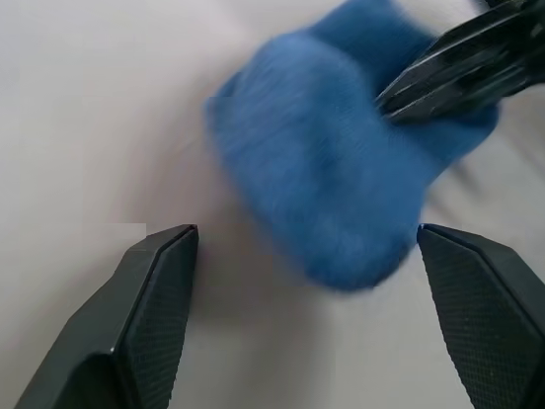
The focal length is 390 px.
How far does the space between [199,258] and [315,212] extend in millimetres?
35

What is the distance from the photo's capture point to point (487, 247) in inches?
3.06

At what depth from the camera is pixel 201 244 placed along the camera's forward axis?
0.357 feet

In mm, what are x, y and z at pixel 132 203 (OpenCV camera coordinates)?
(-38, 0, 107)

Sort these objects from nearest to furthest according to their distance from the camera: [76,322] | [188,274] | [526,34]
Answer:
[76,322] < [188,274] < [526,34]

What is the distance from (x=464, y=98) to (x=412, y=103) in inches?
0.88

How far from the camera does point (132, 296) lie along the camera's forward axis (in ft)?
0.21

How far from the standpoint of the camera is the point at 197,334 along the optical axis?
0.323 ft

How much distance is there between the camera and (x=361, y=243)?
99mm

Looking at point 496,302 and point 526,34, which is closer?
point 496,302

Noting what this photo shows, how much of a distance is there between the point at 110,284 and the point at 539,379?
0.07 m

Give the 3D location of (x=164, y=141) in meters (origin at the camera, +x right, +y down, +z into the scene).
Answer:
(-0.033, -0.019, 0.118)

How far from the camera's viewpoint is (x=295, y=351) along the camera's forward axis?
0.11 meters

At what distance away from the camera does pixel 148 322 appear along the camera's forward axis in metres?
0.07

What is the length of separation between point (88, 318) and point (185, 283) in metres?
0.03

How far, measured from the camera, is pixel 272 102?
102 millimetres

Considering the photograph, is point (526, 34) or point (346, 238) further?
point (526, 34)

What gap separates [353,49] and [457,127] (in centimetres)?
5.4

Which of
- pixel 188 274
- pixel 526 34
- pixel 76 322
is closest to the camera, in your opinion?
pixel 76 322

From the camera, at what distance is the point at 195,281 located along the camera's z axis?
0.10m

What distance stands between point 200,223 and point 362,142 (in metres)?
0.05

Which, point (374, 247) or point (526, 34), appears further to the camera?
point (526, 34)

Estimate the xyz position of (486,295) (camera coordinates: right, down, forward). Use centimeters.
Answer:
(3.9, 1.7, 7.1)
